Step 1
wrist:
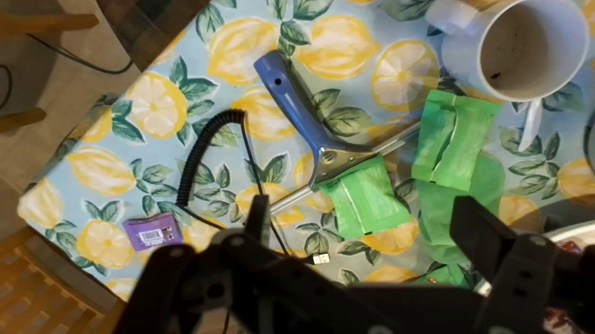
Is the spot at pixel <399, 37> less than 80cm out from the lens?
yes

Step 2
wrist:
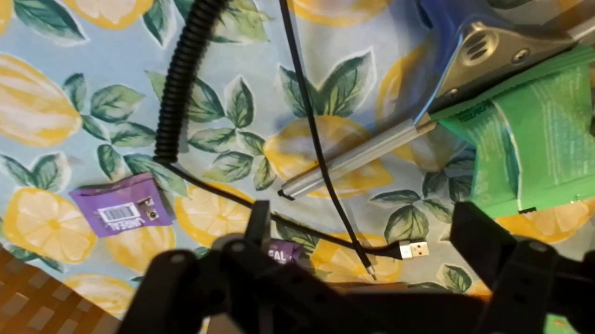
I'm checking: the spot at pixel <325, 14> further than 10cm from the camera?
yes

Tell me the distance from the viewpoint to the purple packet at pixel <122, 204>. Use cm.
26.6

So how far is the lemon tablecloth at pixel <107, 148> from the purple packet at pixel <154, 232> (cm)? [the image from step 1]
12.6

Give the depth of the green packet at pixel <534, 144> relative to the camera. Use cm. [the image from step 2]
18.3

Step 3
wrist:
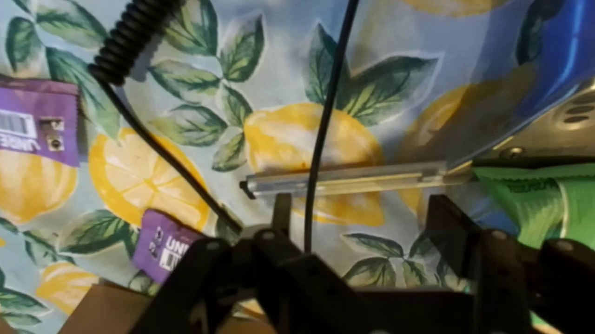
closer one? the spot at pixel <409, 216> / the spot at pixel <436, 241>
spot at pixel <436, 241>

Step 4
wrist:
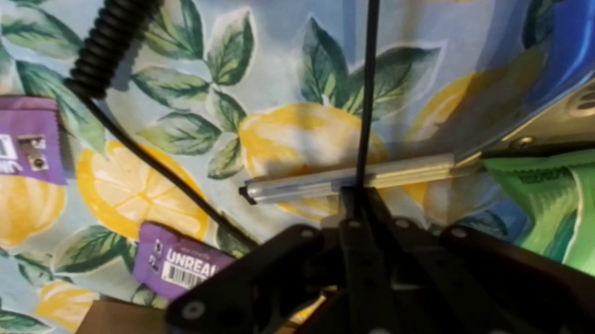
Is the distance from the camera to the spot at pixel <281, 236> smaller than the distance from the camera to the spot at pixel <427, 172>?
yes

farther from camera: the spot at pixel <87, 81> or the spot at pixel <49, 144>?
spot at pixel <49, 144>

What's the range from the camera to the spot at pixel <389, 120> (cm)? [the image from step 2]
21.6

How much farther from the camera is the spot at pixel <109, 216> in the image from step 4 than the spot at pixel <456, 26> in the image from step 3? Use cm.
6.0

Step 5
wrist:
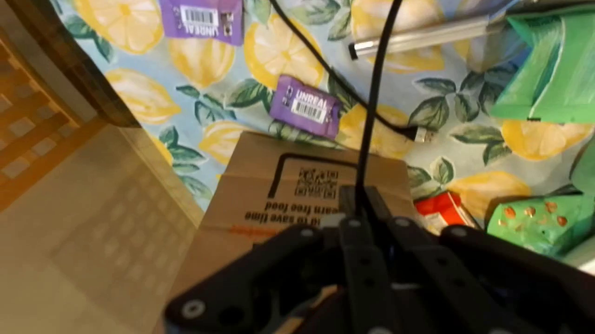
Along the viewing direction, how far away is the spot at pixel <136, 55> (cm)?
33.5

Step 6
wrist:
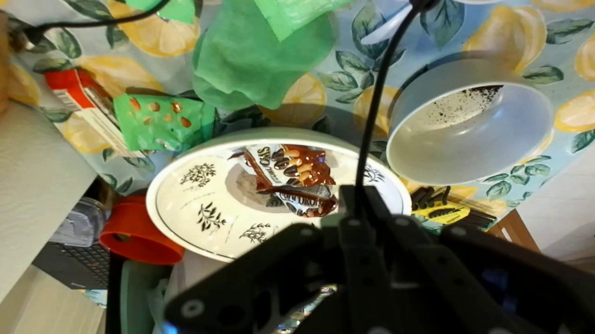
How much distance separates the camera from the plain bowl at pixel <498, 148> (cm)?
35.5

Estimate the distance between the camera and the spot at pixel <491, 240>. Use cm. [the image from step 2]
12.9

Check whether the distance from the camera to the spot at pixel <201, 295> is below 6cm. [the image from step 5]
no

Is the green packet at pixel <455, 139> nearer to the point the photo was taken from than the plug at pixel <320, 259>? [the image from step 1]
yes

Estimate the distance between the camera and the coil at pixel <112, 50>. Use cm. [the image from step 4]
14.5

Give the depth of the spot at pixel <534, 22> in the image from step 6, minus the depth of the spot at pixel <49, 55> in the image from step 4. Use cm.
13.2

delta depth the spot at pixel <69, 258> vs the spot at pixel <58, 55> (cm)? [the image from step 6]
40.4

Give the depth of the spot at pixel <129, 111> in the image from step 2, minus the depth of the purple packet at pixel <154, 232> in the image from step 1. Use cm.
-22.7

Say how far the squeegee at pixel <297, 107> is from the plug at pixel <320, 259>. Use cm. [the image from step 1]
21.3

